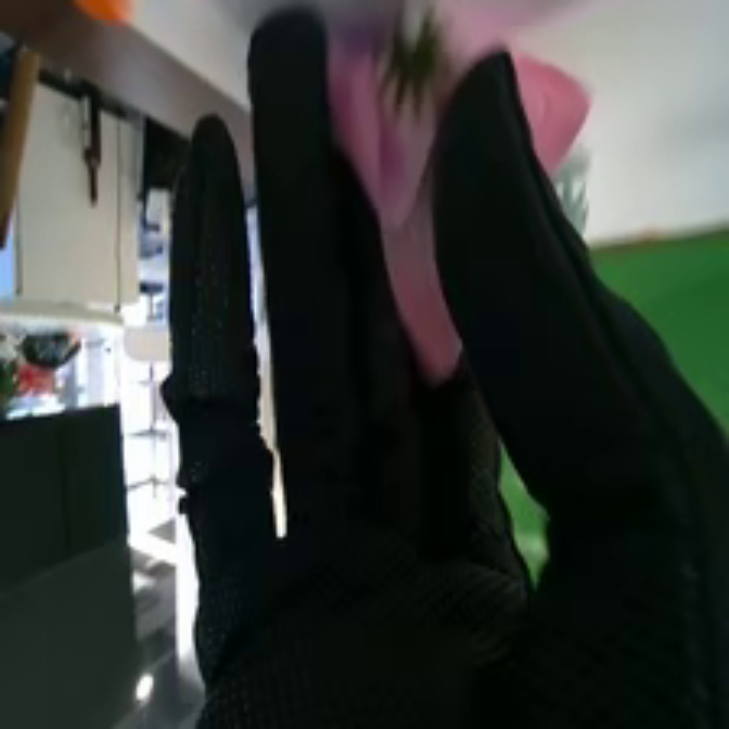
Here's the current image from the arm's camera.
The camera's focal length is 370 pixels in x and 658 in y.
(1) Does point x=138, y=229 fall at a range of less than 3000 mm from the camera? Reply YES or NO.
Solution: YES.
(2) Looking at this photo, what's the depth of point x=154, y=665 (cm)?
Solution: 331.3 cm.
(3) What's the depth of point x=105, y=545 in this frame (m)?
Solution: 0.713 m.
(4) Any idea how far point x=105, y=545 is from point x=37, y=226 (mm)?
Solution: 1275 mm.
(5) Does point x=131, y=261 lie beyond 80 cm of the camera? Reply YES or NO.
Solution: YES.
